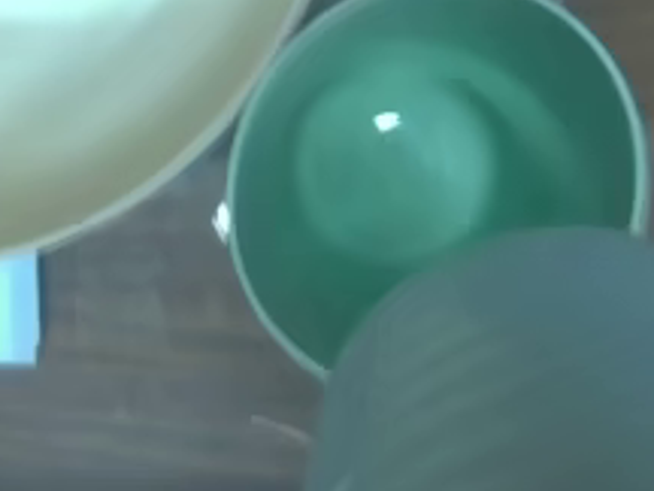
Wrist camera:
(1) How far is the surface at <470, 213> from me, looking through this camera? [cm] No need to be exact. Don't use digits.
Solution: Twenty-six centimetres.
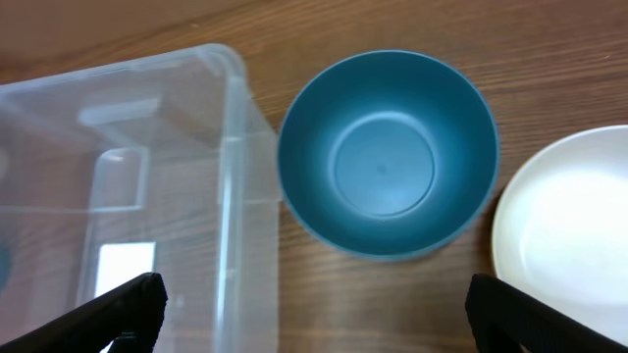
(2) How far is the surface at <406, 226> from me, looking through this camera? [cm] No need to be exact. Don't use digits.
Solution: Twenty-eight centimetres.
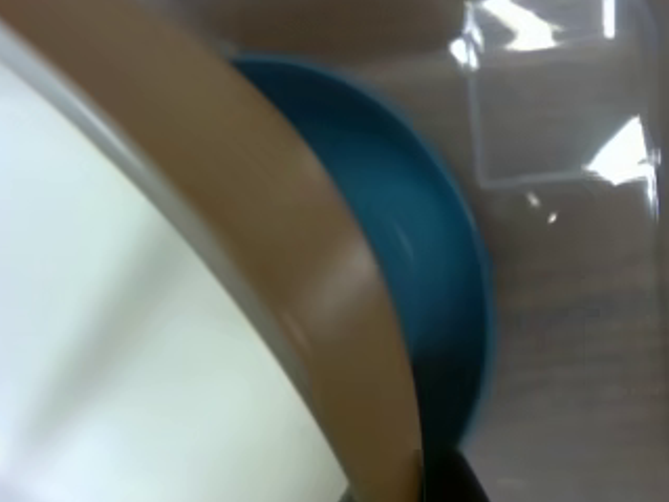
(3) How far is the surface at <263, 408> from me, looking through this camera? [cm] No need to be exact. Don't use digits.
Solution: Fourteen centimetres.
